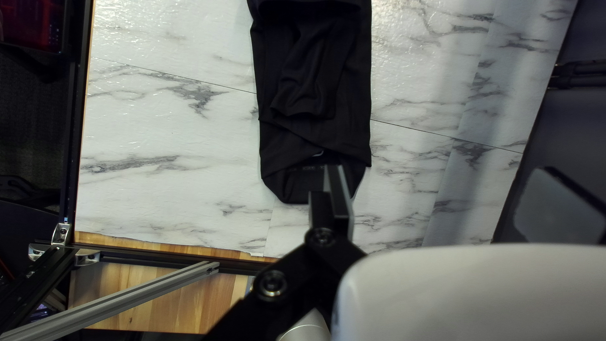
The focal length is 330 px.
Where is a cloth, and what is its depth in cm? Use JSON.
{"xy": [310, 33], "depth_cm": 47.8}
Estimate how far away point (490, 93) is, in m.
0.606
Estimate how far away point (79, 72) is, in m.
0.479
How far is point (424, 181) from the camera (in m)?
0.624
